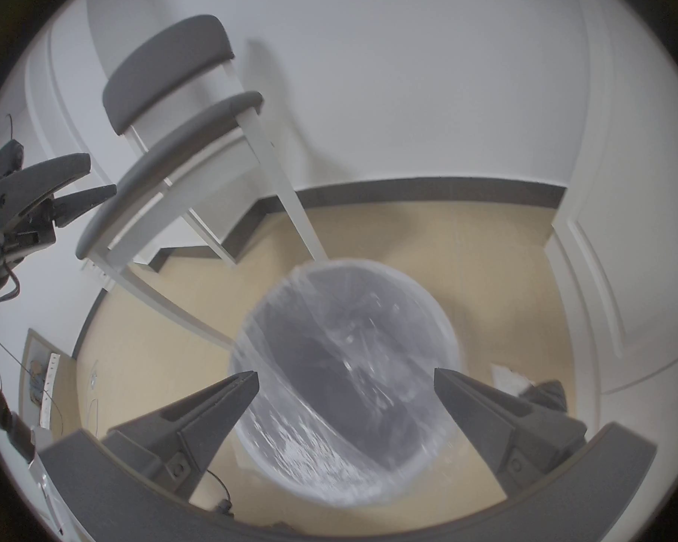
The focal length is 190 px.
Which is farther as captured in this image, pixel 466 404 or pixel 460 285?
pixel 460 285

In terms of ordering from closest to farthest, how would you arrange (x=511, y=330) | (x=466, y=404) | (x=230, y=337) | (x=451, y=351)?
(x=466, y=404), (x=451, y=351), (x=511, y=330), (x=230, y=337)

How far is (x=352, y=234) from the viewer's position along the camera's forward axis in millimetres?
621

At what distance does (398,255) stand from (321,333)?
0.35m

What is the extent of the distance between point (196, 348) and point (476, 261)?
87.7cm

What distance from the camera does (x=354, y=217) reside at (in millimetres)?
673

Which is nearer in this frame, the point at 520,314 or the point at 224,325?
the point at 520,314

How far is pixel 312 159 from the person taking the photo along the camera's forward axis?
62.4 centimetres

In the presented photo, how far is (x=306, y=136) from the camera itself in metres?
0.56

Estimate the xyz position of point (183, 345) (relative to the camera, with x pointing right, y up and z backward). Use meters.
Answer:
(-0.564, -0.262, -0.554)

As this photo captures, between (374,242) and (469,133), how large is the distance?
1.401ft

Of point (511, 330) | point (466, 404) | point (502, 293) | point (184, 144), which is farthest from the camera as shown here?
point (502, 293)

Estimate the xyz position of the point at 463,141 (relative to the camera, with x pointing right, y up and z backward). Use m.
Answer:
(0.351, 0.371, -0.426)

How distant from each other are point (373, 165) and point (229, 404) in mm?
676

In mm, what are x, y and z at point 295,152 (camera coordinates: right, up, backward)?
(-154, 420, -616)

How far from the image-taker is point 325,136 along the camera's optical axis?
1.791 feet

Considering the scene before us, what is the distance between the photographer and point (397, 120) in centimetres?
44.8

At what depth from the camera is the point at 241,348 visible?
0.649ft

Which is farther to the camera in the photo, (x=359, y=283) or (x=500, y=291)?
(x=500, y=291)

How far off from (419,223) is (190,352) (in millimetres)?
867

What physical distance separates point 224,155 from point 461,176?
62.8cm

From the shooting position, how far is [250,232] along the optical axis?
0.81 metres

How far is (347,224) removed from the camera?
2.169ft
